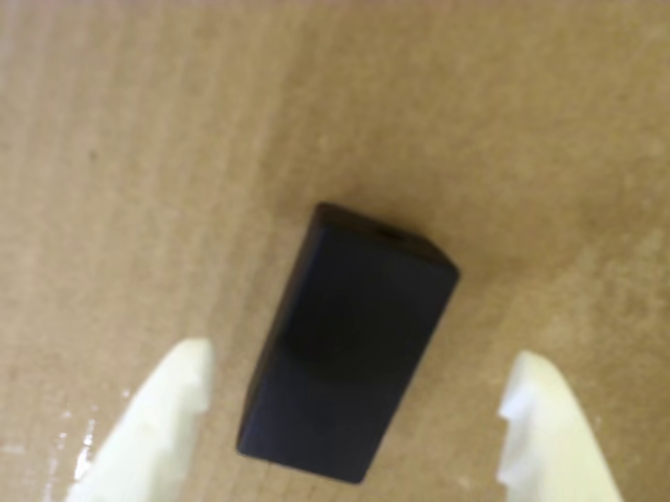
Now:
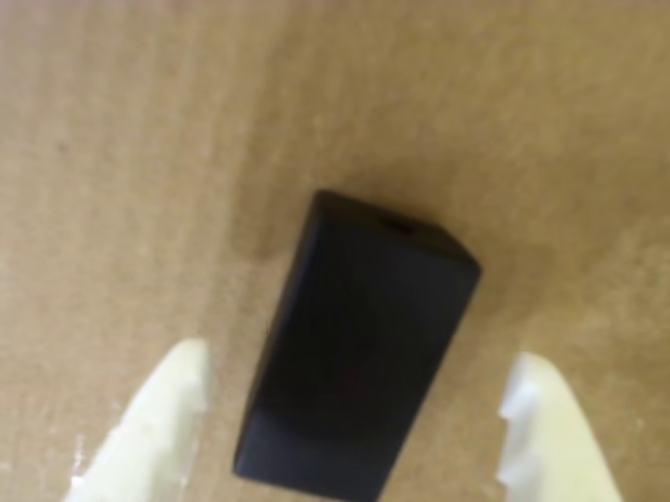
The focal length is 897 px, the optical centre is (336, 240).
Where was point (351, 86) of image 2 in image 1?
[353, 110]
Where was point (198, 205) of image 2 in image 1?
[212, 212]
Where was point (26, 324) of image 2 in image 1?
[49, 316]
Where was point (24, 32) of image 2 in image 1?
[66, 52]
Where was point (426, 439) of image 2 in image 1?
[404, 432]
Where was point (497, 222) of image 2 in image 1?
[476, 235]
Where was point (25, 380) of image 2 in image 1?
[44, 368]
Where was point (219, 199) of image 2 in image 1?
[231, 207]
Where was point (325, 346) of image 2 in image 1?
[326, 339]
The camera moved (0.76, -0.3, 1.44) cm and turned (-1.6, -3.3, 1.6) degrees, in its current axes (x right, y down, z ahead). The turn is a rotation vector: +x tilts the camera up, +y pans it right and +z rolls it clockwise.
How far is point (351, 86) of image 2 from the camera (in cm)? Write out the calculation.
Match in image 1: (353, 110)
Lens distortion: small
With the camera's turn undone = (353, 110) rotated by (1.6, 3.3, -1.6) degrees = (401, 83)
Shift in x = 401 - 351 = 50 px
Pixels from centre = 401 - 336 = 65 px
Depth = (focal length × move right - pixels from centre × move ahead) / shift = (897 × 0.76 - 65 × 1.44) / 50 = (681.72 - 93.6) / 50 = 588.12 / 50 = 11.8 cm
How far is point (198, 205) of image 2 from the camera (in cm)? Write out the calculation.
Match in image 1: (212, 212)
Lens distortion: small
With the camera's turn undone = (212, 212) rotated by (1.6, 3.3, -1.6) degrees = (263, 190)
Shift in x = 263 - 198 = 65 px
Pixels from centre = 263 - 336 = -73 px
Depth = (focal length × move right - pixels from centre × move ahead) / shift = (897 × 0.76 - (-73) × 1.44) / 65 = (681.72 - (-105.12)) / 65 = 786.84 / 65 = 12.1 cm
